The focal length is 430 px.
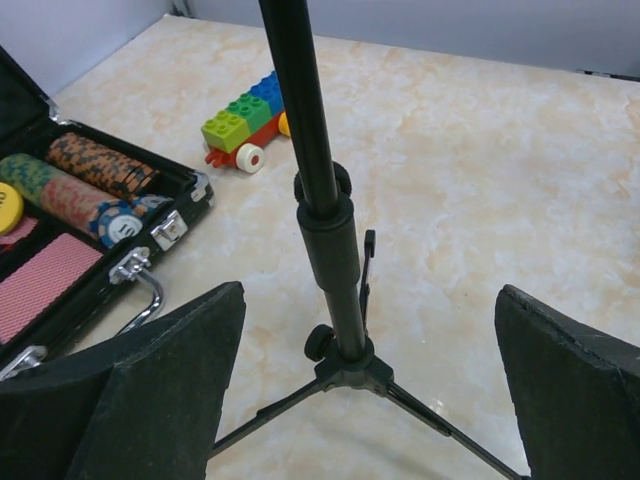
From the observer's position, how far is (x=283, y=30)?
0.324 feet

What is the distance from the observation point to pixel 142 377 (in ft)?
0.29

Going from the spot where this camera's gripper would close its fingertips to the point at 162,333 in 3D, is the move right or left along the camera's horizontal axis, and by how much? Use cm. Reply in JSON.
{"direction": "left", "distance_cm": 5.1}

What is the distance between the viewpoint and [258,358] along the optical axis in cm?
31.9

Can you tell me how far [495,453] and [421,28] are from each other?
554 mm

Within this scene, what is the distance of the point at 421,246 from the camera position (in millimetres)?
359

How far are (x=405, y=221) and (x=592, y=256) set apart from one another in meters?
0.16

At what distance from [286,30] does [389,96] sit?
0.43 metres

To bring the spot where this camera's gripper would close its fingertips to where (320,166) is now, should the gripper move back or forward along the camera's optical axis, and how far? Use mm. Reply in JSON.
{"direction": "back", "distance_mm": 22}

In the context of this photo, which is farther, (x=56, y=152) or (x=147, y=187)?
(x=56, y=152)

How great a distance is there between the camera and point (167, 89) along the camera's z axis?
56.7cm

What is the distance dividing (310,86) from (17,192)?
16.02 inches

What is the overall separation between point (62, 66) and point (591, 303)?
2.297 feet

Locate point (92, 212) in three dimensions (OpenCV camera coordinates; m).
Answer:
(-0.184, -0.022, 0.371)

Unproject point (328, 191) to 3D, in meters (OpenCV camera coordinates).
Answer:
(0.003, -0.015, 0.133)

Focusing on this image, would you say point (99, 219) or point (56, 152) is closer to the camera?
point (99, 219)

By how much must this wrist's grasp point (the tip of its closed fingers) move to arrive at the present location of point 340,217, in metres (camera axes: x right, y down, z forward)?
(-0.009, -0.027, -0.008)

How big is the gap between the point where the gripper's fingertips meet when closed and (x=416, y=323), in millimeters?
183

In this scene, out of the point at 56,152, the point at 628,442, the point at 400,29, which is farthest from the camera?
the point at 400,29

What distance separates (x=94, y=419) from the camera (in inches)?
2.91

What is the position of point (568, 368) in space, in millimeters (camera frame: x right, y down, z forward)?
(54, 28, 88)

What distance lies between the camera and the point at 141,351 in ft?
0.30

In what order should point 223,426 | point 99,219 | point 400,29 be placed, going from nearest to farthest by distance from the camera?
point 223,426 < point 99,219 < point 400,29

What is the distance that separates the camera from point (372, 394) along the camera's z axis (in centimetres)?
29.0

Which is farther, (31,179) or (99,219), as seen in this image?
(31,179)

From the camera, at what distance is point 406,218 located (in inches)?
14.96

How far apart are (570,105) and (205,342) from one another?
479 millimetres
